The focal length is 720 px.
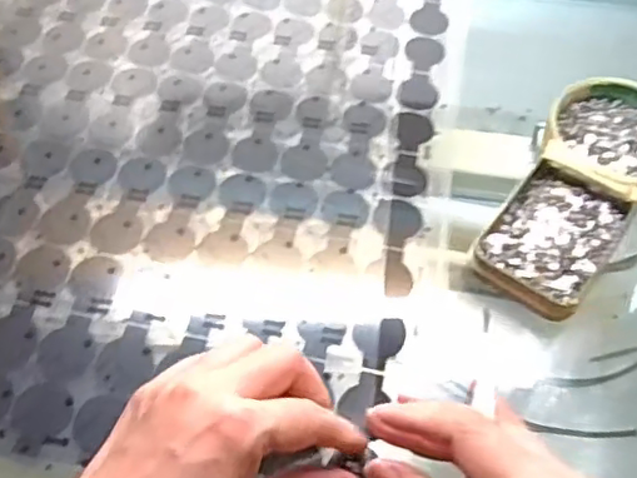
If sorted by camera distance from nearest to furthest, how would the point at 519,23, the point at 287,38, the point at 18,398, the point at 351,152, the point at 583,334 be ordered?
the point at 18,398
the point at 351,152
the point at 287,38
the point at 583,334
the point at 519,23

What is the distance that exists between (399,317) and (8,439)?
7.69 inches

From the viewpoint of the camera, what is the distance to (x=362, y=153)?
0.432 m

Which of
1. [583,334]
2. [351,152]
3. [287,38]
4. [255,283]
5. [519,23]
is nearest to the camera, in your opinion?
[255,283]

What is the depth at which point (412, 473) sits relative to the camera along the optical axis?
29.8 centimetres

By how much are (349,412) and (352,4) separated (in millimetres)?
301

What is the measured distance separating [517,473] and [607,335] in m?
0.329

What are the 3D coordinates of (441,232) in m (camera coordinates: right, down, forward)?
(0.068, -0.004, 0.398)

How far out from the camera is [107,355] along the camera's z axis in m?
0.351

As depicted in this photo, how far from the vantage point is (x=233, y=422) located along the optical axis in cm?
25.8

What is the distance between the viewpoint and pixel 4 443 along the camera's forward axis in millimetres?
328

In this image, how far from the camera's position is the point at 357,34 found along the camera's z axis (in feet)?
1.615

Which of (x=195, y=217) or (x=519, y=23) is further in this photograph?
(x=519, y=23)

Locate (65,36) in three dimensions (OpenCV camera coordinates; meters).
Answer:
(-0.170, -0.136, 0.482)

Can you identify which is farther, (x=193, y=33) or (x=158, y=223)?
(x=193, y=33)

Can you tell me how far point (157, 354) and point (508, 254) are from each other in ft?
0.622

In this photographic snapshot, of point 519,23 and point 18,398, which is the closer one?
point 18,398

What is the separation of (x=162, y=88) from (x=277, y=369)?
236 millimetres

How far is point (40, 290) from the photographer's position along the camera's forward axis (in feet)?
1.213

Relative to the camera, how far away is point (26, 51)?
1.550 feet

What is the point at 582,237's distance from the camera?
390mm

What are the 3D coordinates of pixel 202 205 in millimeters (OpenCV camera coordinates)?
(-66, -19, 404)

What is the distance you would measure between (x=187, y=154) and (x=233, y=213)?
5.4cm
